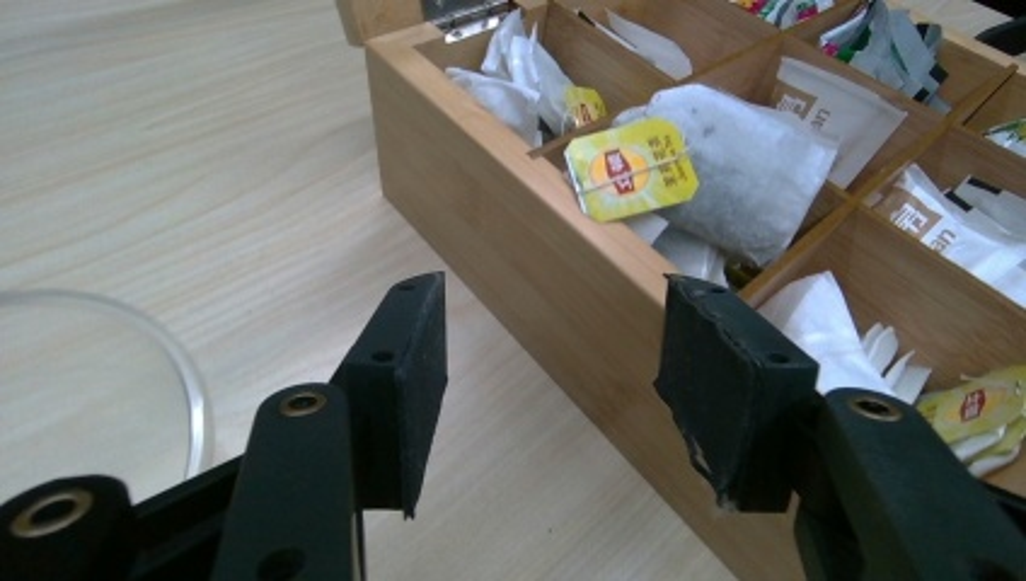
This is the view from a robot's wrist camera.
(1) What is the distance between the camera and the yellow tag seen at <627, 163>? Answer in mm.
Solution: 147 millimeters
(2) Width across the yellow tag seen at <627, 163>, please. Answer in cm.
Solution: 3.2 centimeters
